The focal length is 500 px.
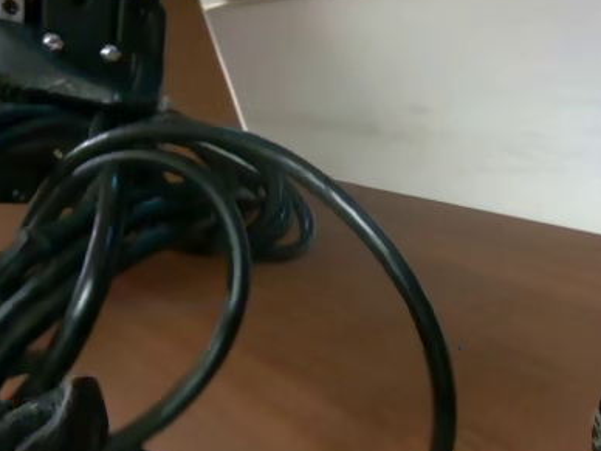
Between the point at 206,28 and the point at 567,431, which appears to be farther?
the point at 206,28

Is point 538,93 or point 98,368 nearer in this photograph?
point 538,93

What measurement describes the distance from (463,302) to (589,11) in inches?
15.23

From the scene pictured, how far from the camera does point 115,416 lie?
0.662 m

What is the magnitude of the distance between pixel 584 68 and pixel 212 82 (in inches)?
31.71

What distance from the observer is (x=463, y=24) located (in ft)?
2.234

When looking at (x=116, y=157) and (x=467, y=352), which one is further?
(x=467, y=352)

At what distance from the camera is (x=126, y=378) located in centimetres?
71.9

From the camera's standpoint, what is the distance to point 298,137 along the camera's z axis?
109.1 cm

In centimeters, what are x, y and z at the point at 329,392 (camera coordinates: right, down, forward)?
(3.5, 19.7, 58.9)

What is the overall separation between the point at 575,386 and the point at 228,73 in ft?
3.122

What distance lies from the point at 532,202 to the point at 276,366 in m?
0.453

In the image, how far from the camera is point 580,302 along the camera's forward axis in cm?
59.0

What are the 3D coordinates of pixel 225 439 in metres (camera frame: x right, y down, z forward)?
(-0.083, 0.242, 0.577)

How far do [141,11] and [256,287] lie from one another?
24.36 inches

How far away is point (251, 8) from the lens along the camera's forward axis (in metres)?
0.992

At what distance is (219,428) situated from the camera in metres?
0.593

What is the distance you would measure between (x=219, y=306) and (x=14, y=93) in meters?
0.637

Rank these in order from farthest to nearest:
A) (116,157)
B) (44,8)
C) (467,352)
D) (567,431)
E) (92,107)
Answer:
1. (467,352)
2. (567,431)
3. (44,8)
4. (92,107)
5. (116,157)

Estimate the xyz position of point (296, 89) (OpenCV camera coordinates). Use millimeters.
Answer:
(-5, -272, 1015)

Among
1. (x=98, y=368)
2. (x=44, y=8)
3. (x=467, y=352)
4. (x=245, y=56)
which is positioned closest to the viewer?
(x=44, y=8)

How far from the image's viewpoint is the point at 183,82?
3.688 ft

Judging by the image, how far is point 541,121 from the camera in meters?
0.667
